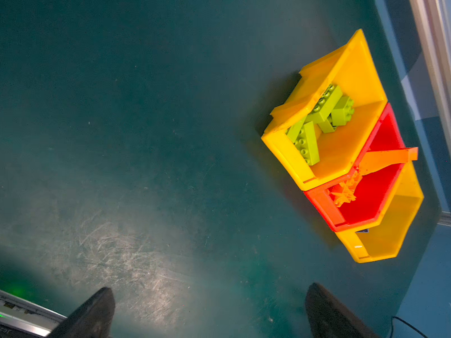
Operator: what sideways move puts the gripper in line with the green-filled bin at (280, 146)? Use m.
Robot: 0.106 right
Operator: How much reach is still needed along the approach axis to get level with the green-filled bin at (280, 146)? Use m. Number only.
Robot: 0.198
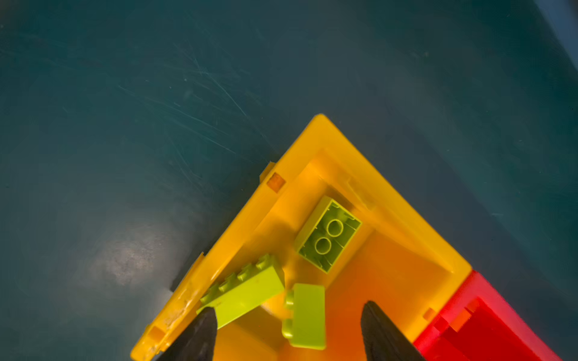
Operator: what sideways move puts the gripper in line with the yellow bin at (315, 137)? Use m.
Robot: 0.015 right
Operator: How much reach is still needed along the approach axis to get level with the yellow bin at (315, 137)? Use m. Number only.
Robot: 0.033
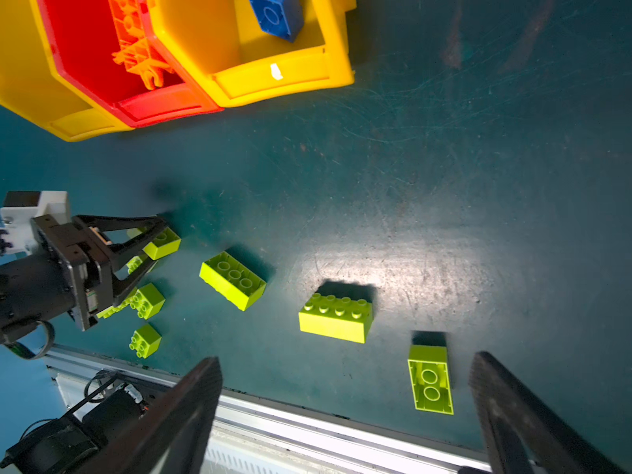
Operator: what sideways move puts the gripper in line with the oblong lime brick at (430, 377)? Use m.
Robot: 0.083 right
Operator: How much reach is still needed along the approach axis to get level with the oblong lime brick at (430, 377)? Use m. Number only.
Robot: 0.084
